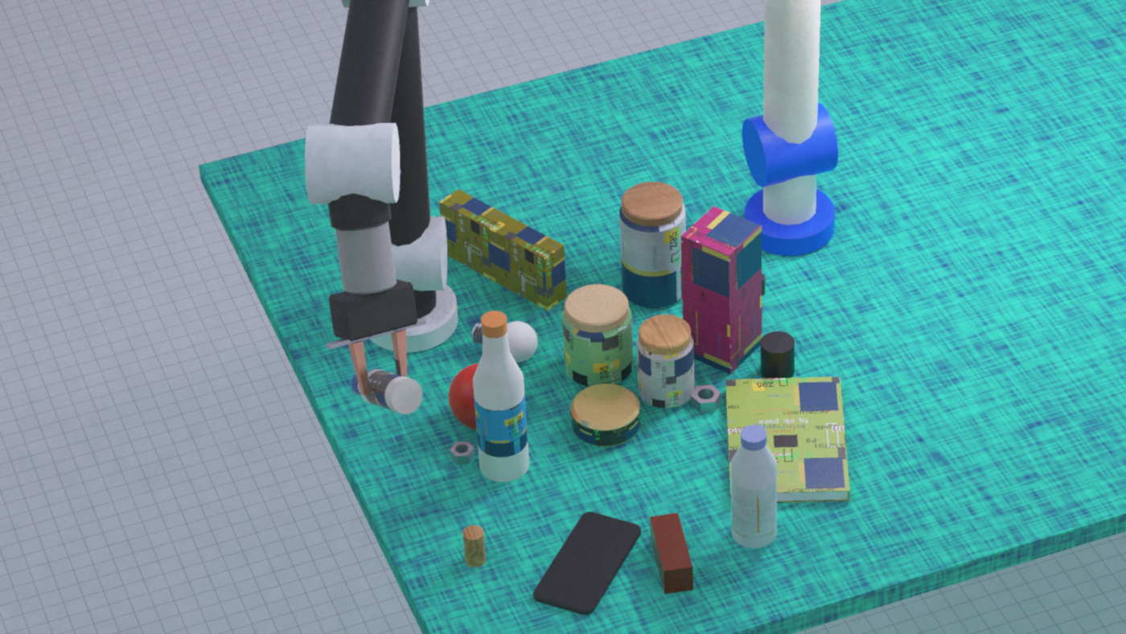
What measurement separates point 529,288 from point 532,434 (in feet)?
0.839

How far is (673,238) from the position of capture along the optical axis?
4.085 m

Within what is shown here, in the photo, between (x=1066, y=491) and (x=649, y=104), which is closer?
(x=1066, y=491)

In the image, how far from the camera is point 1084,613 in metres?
4.883

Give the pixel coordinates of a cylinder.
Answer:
(474, 546)

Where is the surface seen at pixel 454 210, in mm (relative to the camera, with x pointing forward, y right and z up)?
(4189, -141, 138)

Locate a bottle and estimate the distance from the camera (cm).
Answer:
[499,405], 383.6 cm

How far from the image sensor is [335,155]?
3.721 meters

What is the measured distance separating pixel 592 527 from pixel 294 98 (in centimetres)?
230.9

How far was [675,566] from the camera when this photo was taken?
3.737 m

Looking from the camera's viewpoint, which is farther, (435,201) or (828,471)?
(435,201)

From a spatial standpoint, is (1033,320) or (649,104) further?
(649,104)

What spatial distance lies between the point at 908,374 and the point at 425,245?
0.621 m

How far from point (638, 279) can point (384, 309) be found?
453 mm

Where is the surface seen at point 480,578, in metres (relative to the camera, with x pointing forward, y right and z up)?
(3.788, -0.096, -0.306)

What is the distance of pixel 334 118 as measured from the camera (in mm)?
3767

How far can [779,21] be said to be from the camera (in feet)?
13.156

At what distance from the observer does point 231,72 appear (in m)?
6.059

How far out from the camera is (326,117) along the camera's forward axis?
5.937 meters
